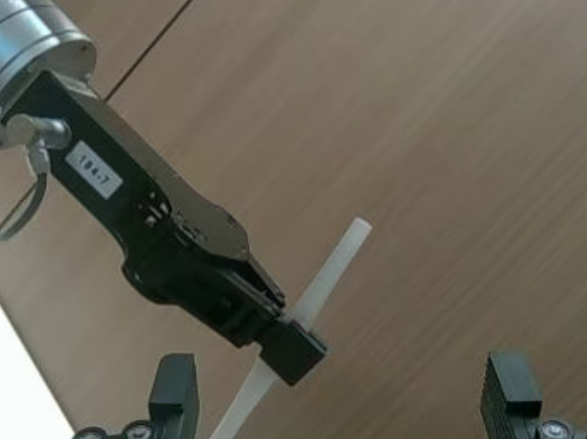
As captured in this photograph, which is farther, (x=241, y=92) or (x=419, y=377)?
(x=241, y=92)

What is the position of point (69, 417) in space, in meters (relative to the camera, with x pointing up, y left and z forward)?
(-0.182, 0.206, 0.607)

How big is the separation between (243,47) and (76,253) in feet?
0.86

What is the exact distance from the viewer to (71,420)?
23.82 inches

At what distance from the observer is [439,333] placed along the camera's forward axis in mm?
480

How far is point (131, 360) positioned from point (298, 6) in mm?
365

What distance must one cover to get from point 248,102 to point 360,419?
313 millimetres

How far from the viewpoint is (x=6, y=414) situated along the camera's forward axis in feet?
1.79

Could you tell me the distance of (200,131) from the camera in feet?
2.16

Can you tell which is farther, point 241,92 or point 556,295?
point 241,92

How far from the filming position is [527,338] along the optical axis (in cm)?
45.2

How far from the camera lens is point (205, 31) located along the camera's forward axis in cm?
70.6

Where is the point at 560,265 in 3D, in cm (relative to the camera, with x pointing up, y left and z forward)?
(-3.2, -18.2, 46.0)

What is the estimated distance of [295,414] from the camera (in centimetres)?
50.8

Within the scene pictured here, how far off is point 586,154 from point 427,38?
17.0 centimetres

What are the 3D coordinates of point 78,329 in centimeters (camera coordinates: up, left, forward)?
(-10.6, 20.6, 64.2)

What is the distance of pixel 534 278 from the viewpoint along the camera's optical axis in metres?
0.47

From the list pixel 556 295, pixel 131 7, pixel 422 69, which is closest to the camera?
pixel 556 295

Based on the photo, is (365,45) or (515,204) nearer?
(515,204)

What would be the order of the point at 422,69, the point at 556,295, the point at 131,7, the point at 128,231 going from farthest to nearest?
the point at 131,7
the point at 422,69
the point at 556,295
the point at 128,231

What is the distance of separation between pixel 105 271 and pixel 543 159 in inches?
16.01

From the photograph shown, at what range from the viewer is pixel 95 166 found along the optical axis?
0.795ft

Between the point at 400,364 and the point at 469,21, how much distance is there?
0.28 meters
